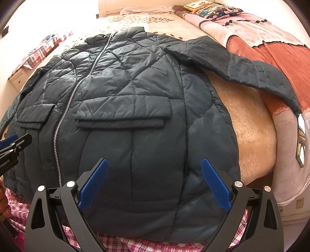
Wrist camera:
1. How do point (107,53) and point (221,195) compare, which is closer to the camera?
Point (221,195)
2. How do point (77,61) and point (151,134) compare, which is closer to the camera?
Point (151,134)
3. How do point (231,165) and point (242,153) compare, which is closer to the camera?
Point (231,165)
4. Point (195,211): less than 47 millimetres from camera? Return a boolean.
False
5. Calculate the distance from point (107,53) to point (242,153). Roughly is fine.
398 millimetres
6. Now find how far point (231,165) is from point (195,211). Roughly is fine.
74 millimetres
